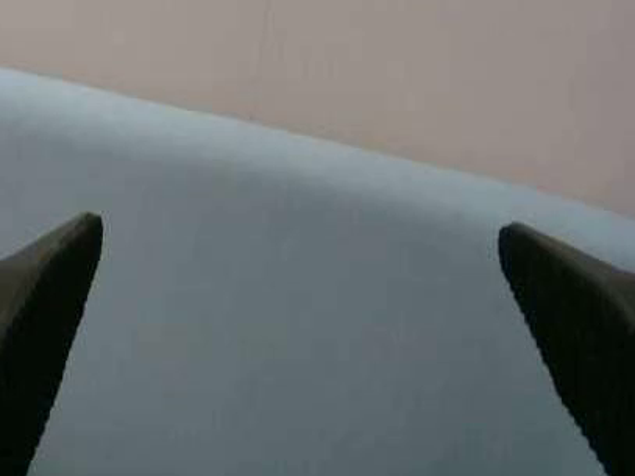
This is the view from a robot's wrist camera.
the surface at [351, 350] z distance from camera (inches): 12.8
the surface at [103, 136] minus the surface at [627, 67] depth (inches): -7.2
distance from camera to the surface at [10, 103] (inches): 10.6
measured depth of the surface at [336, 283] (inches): 12.4
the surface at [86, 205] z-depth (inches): 11.0
